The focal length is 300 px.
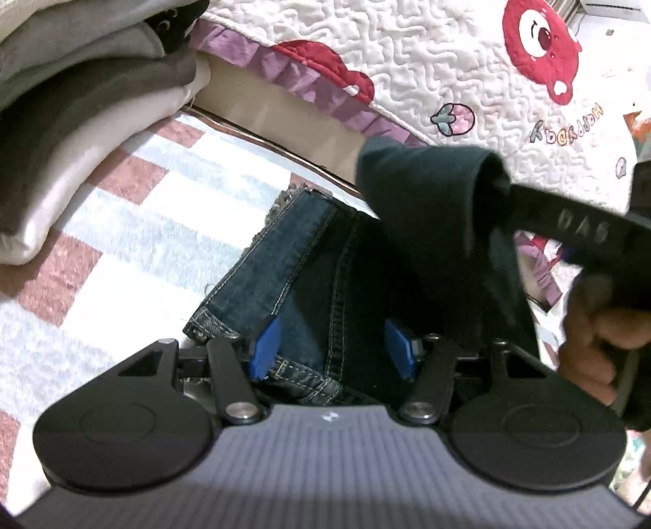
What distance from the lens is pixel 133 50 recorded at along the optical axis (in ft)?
0.58

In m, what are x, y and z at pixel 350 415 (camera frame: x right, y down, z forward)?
(0.005, 0.035, 0.061)

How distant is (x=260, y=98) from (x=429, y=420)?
1.541 ft

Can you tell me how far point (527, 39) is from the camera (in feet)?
1.17

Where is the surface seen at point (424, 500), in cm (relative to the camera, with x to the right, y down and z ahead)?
(1.6, 4.1, 3.7)

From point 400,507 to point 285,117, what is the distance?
49.4cm

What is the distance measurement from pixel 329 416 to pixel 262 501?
0.03 m

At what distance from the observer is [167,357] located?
0.08 metres

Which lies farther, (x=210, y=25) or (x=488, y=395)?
(x=210, y=25)

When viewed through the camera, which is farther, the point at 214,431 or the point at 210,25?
the point at 210,25

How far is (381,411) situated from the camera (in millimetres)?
63

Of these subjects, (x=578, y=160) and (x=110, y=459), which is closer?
(x=110, y=459)

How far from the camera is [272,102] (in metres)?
0.42

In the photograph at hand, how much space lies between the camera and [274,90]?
404 millimetres

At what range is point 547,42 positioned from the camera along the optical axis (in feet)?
1.16

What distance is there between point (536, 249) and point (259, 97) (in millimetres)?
669

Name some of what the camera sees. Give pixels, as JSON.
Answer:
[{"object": "jeans", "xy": [284, 260]}]

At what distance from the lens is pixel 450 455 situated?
0.05m
